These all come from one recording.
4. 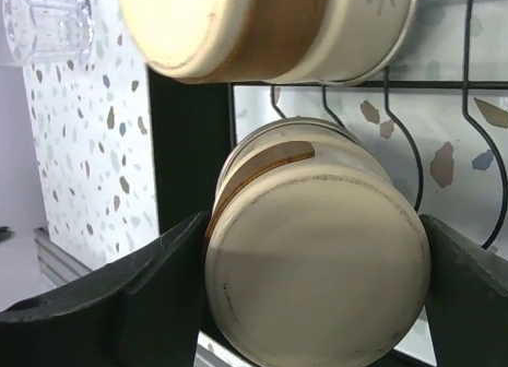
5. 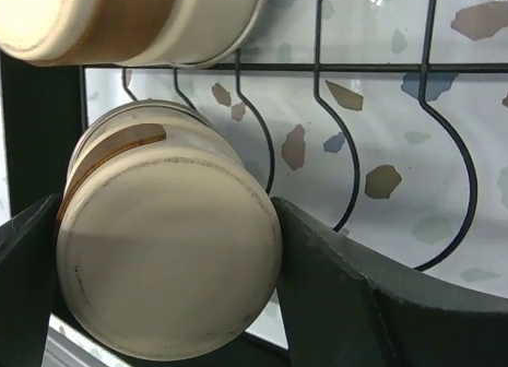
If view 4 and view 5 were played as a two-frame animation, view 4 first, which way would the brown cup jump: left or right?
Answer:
left
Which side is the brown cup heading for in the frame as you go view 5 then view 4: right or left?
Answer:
right
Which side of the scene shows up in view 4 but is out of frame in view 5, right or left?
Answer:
left
